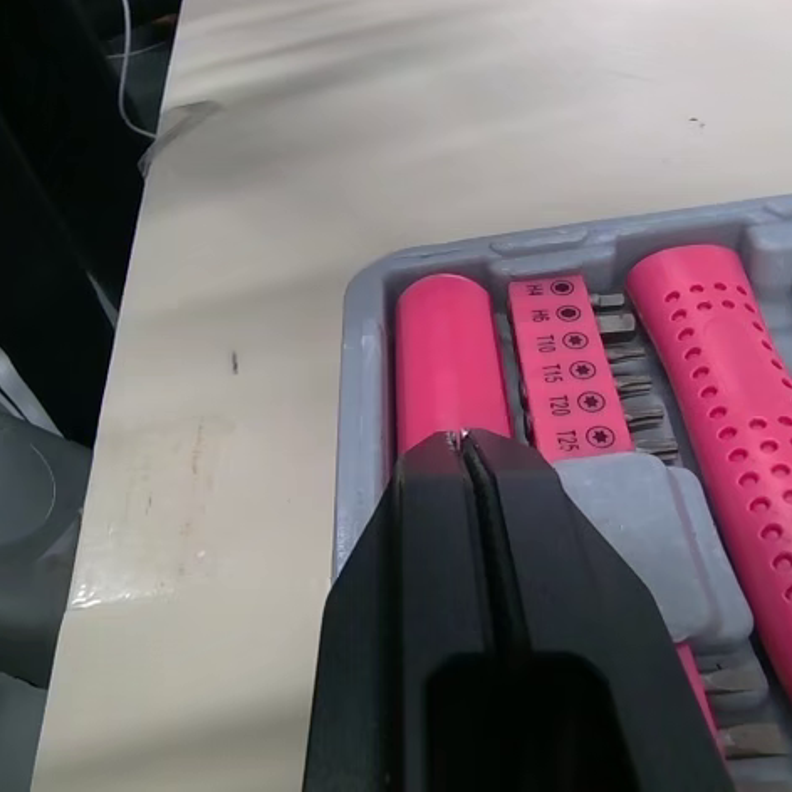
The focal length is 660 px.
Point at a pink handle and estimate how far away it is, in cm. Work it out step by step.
Pixel: (450, 381)
Edges: (396, 367), (499, 351)
Span in pixels = sqrt((499 - 396)^2 + (367 - 351)^2) = 104 px
Actual span ≈ 2.0 cm
Distance from the camera = focal length * actual span / span in pixels = 660 * 2.0 / 104 = 12.7 cm
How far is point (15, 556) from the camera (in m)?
0.244
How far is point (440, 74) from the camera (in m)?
0.227
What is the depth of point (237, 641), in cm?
11.1
